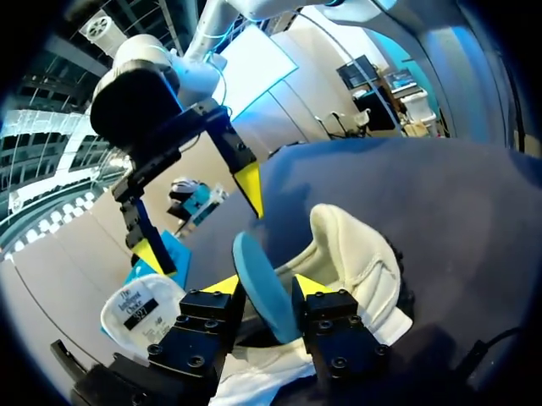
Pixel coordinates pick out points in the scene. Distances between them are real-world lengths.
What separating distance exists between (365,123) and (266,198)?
1750 mm

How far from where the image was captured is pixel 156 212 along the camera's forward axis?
7.406 ft

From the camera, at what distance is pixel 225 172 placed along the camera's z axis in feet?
7.378

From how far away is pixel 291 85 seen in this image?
1839 mm

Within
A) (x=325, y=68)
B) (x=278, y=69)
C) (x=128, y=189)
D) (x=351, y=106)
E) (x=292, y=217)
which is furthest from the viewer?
(x=351, y=106)

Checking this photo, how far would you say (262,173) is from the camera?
81.9 centimetres

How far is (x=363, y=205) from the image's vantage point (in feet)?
0.793

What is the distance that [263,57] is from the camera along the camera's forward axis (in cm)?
125.5

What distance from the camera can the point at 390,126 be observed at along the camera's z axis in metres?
1.810

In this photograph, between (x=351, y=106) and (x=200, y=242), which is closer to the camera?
(x=200, y=242)

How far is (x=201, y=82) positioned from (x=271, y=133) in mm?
1955

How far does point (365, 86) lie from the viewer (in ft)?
5.650

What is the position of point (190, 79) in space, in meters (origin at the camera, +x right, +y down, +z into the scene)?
(-0.127, -0.206, 0.213)

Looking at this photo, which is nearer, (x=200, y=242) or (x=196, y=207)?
(x=200, y=242)

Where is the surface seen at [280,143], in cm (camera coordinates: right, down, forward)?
(13.5, -79.0, 211.9)

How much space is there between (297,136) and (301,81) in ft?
2.481

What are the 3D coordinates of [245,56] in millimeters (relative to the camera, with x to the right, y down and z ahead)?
(-241, -1480, 1280)

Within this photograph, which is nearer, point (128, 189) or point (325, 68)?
point (128, 189)

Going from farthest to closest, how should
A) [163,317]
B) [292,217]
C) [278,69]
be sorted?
[278,69] > [292,217] > [163,317]

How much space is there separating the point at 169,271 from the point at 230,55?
78.95 inches

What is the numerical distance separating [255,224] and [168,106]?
363mm

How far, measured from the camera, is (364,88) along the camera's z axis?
1756 millimetres

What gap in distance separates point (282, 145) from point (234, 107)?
0.759 metres
